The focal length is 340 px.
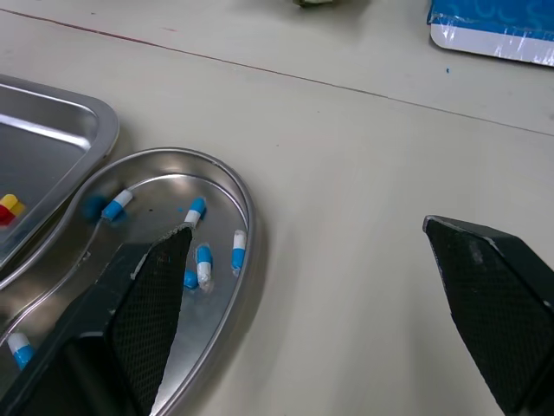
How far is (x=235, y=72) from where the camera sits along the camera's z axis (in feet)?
0.964

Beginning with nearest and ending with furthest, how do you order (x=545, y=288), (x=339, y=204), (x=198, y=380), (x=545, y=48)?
(x=545, y=288)
(x=198, y=380)
(x=339, y=204)
(x=545, y=48)

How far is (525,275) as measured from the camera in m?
0.064

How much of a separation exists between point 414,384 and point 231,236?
4.49 inches

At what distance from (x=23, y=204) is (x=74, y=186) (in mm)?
51

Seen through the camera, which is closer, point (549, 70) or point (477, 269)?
point (477, 269)

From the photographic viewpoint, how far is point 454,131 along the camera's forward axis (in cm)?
24.7

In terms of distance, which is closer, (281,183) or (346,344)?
(346,344)

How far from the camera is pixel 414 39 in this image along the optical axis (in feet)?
1.062

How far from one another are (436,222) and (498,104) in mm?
230

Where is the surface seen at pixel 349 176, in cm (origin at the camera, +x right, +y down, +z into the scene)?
(4.7, -2.0, 21.9)

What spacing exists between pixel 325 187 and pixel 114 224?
5.14 inches

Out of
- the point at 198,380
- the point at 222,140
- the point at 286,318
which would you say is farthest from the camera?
the point at 222,140

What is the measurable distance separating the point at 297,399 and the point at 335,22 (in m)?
0.342

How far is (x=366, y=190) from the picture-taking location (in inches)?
8.34

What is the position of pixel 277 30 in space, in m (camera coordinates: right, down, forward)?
(0.000, -0.177, 0.335)

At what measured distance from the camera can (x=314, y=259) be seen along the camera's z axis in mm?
183

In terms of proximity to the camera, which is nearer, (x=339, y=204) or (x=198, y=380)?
(x=198, y=380)

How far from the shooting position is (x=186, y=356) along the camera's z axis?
154mm

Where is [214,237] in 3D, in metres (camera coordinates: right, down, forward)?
(-0.036, 0.017, 0.193)

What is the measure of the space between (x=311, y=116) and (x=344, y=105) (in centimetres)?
3.0

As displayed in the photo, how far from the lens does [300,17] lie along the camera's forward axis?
0.350m

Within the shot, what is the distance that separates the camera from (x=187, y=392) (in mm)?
139
